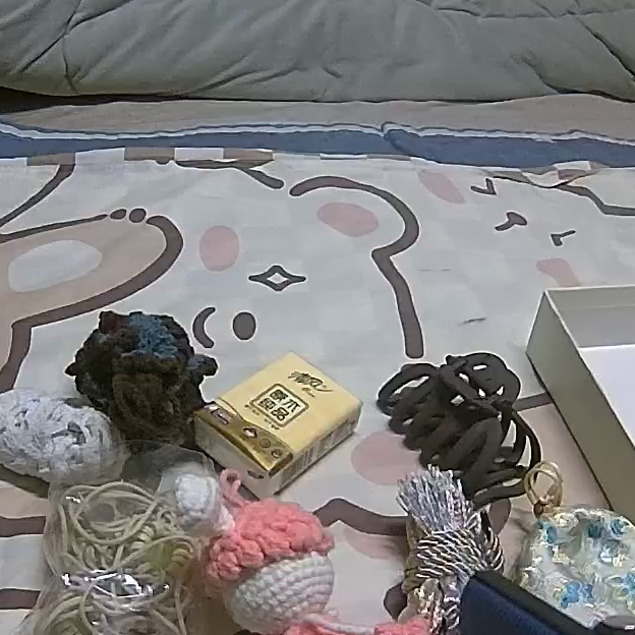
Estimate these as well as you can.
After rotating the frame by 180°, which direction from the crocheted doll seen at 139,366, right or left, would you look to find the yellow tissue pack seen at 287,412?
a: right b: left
b
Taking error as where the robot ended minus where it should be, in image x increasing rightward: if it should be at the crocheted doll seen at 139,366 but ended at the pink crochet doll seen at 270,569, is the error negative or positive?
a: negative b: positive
b
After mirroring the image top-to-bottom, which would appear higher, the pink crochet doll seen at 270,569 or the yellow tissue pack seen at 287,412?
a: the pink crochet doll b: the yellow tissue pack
a
